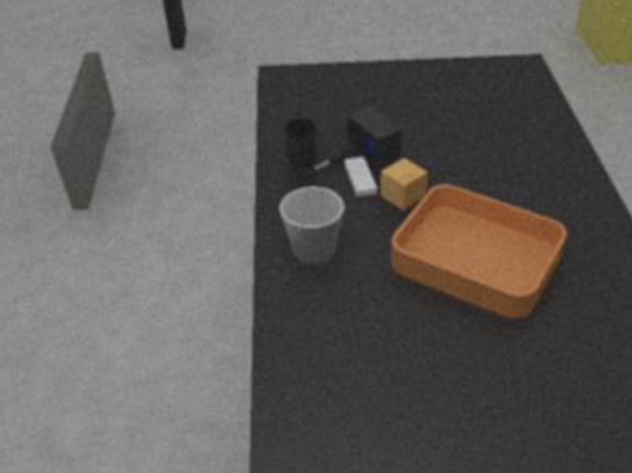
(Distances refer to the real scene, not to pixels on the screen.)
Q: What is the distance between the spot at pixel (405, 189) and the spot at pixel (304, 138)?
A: 8 inches
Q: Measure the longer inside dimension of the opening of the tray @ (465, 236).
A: 8 inches
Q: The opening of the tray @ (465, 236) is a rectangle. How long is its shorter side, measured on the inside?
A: 7 inches
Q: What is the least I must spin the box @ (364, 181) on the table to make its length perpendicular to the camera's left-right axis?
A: 10 deg
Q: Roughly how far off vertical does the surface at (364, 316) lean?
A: 90 deg
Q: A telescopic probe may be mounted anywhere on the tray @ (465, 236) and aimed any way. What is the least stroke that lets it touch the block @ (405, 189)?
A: 1 inch
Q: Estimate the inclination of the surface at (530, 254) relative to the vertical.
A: 90 deg
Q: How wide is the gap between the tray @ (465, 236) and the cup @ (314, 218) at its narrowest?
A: 3 inches
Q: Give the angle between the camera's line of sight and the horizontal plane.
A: 42 deg
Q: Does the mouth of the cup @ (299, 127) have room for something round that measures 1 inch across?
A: yes
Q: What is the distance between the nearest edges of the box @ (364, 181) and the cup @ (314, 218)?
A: 4 inches
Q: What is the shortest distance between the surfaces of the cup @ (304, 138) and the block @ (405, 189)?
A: 6 inches
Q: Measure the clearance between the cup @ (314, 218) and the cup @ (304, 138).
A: 6 inches
